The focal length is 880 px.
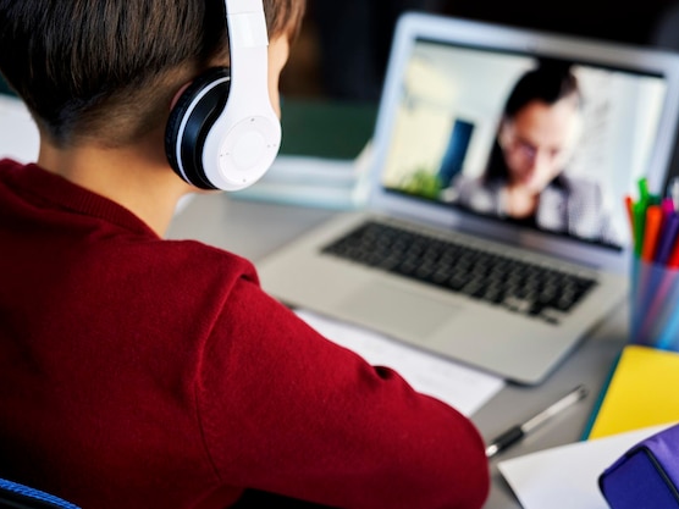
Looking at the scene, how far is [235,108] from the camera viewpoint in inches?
26.1

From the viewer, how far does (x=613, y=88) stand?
3.54ft

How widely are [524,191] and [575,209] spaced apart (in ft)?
0.23

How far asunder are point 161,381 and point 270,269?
0.52 m

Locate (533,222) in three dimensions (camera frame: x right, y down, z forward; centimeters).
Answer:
(25, -4, 114)

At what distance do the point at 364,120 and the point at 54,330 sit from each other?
3.01ft

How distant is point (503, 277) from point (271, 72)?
45 centimetres

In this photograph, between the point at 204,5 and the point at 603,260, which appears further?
the point at 603,260

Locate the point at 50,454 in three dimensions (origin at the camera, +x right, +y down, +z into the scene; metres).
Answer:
(-0.21, 0.14, 0.64)

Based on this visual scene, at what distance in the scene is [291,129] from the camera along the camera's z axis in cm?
144

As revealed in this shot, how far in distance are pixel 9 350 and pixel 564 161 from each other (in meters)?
0.72

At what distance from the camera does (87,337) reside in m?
0.63

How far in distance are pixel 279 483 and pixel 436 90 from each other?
0.69 metres

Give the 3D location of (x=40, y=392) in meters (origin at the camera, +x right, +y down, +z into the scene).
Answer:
(-0.21, 0.10, 0.63)

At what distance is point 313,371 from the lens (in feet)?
2.16

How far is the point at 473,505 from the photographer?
2.42 feet

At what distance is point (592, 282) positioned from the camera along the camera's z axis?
1068 mm

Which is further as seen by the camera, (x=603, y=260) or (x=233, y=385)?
(x=603, y=260)

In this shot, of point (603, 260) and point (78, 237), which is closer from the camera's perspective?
point (78, 237)

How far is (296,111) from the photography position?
152 cm

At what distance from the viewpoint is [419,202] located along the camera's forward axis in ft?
4.03
